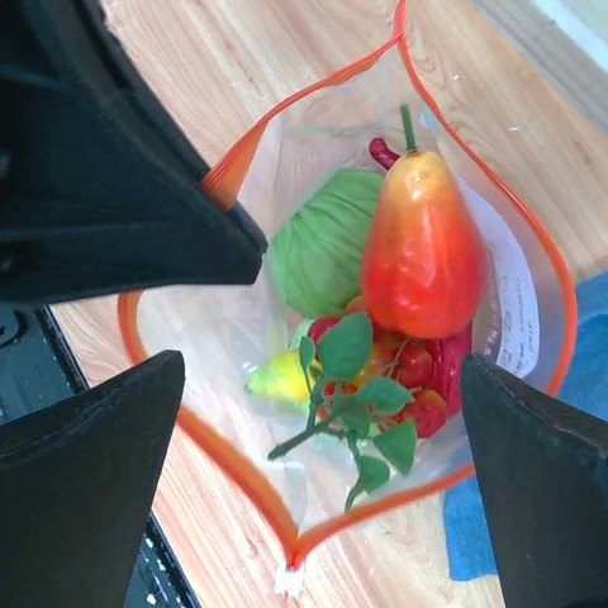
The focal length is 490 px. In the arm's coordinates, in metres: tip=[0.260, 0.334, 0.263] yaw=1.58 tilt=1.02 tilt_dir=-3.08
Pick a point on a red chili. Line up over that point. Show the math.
Red chili: at (447, 351)
Where the gripper would land: (338, 369)
Error right in the image ≈ 0.052 m
Error up in the image ≈ 0.010 m
Image right, in the arm's axes = (cos(yaw), sin(yaw)) = (cos(1.58), sin(1.58)) = (-0.009, 1.000)
Image up, in the arm's axes = (-sin(yaw), cos(yaw)) = (-1.000, -0.009)
Move = error right * image right + error up * image up = 0.052 * (-0.009, 1.000) + 0.010 * (-1.000, -0.009) = (-0.010, 0.052) m
Target = tip + move = (0.260, 0.334) + (-0.010, 0.052) = (0.250, 0.386) m
Distance to move = sqrt((-0.010)^2 + 0.052^2) = 0.053 m
Lined up to begin with (within 0.02 m)? 0.053 >= 0.02, so no
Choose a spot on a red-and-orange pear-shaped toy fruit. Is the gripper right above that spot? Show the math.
Red-and-orange pear-shaped toy fruit: at (424, 262)
Where the gripper would land: (338, 369)
Error right in the image ≈ 0.037 m
Error up in the image ≈ 0.043 m
Image right, in the arm's axes = (cos(yaw), sin(yaw)) = (cos(1.58), sin(1.58)) = (-0.009, 1.000)
Image up, in the arm's axes = (-sin(yaw), cos(yaw)) = (-1.000, -0.009)
Move = error right * image right + error up * image up = 0.037 * (-0.009, 1.000) + 0.043 * (-1.000, -0.009) = (-0.043, 0.037) m
Target = tip + move = (0.260, 0.334) + (-0.043, 0.037) = (0.217, 0.371) m
Distance to move = sqrt((-0.043)^2 + 0.037^2) = 0.057 m
Lined up (within 0.02 m)? 0.057 >= 0.02, so no
